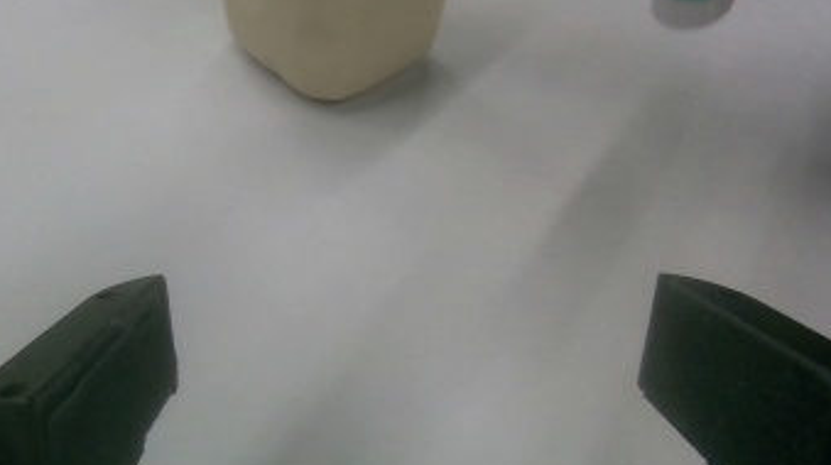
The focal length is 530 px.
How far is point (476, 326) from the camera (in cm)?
18.3
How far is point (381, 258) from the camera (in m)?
0.196
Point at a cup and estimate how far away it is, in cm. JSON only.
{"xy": [334, 28], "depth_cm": 20.2}
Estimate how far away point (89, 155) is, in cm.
21.1
